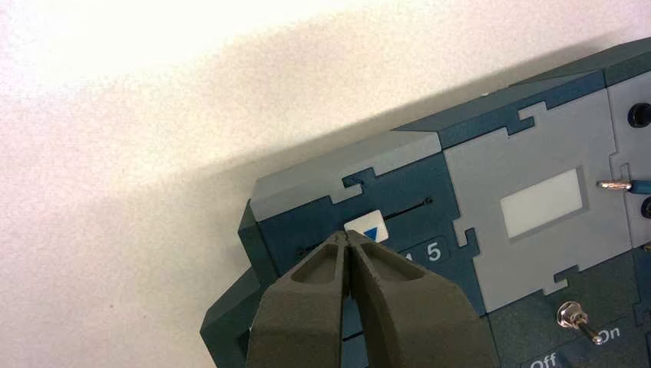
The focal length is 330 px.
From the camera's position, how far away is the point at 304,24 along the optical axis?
229 mm

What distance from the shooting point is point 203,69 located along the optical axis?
223 mm

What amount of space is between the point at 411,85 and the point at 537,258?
5.61 inches

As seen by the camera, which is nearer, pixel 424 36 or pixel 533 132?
pixel 533 132

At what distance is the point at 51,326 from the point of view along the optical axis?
0.235 meters

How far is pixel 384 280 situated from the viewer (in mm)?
91

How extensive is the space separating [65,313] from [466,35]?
1.169 feet

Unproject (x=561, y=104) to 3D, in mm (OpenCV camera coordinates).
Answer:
(126, -43, 175)

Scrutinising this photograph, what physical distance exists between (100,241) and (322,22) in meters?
0.218

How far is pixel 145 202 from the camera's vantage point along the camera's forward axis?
0.758 ft

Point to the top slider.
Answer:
(367, 228)

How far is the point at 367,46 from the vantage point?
237 mm

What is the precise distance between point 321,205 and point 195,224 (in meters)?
0.120

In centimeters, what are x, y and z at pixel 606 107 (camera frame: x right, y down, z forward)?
(15.3, -4.2, 17.9)

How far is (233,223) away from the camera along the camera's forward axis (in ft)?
0.797

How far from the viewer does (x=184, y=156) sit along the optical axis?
0.230 meters

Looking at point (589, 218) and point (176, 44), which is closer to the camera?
point (589, 218)

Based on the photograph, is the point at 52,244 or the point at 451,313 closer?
the point at 451,313
